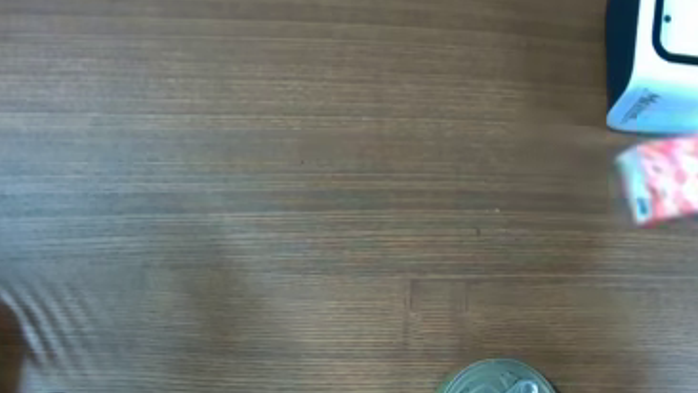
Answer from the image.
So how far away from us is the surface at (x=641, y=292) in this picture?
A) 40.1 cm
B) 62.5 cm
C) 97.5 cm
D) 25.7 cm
A

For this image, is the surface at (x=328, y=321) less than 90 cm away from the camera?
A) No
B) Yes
B

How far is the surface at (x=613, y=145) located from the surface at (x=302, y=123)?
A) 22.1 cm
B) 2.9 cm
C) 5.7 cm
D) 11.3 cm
A

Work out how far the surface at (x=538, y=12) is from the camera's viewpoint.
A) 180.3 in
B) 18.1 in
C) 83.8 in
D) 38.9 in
B

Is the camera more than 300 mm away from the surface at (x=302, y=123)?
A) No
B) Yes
B

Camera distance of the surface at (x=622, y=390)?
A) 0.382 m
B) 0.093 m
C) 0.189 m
A

